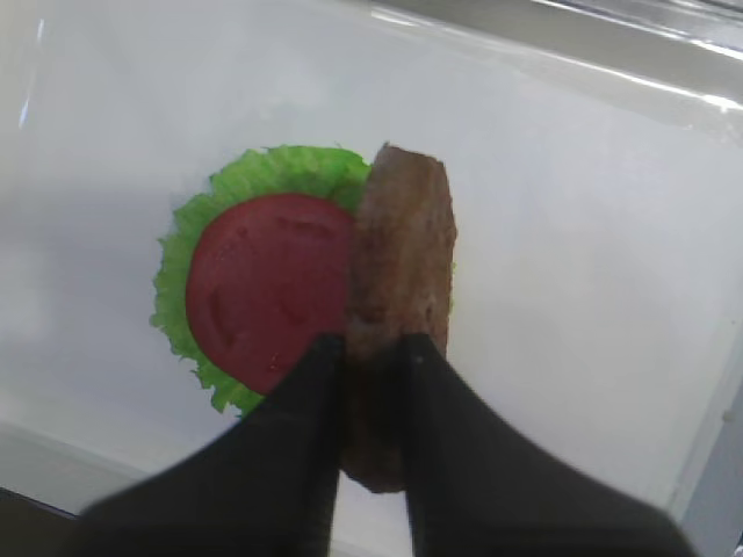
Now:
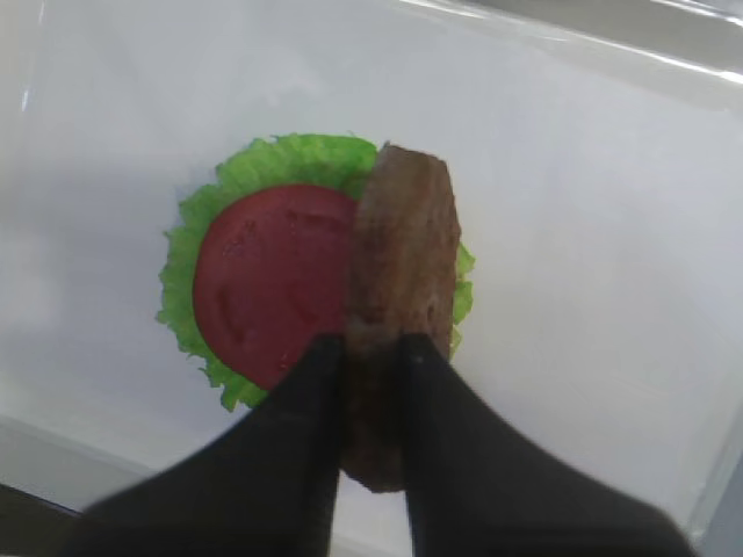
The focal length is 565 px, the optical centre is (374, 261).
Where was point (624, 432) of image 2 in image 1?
[599, 431]
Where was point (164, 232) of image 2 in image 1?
[158, 239]
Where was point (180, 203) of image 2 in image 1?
[174, 211]
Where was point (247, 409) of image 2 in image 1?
[239, 410]
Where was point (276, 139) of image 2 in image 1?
[267, 150]
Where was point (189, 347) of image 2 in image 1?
[182, 350]
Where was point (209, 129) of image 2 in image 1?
[203, 140]
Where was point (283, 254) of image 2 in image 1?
[273, 260]
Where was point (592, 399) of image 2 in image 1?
[569, 399]
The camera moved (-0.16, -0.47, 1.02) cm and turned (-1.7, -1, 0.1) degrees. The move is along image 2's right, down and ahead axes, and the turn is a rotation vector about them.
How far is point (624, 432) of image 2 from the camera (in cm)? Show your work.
Match in image 1: (599, 431)
Lens distortion: small
Without the rotation = (599, 431) rotated by (1.7, 1, -0.1) degrees = (609, 414)
Shift in y = 414 - 432 = -18 px
Pixels from centre = 414 - 261 = 153 px
Depth = (focal length · move down - pixels from centre · move ahead) / shift = (565 · (-0.47) - 153 · 1.02) / (-18) = (-265.55 - 156.06) / (-18) = -421.61 / (-18) = 23.4 cm
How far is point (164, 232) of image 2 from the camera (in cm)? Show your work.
Match in image 1: (158, 239)
Lens distortion: small
Without the rotation = (158, 239) rotated by (1.7, 1, -0.1) degrees = (169, 223)
Shift in y = 223 - 232 = -9 px, too small to triangulate
Estimated depth ≈ 23.4 cm
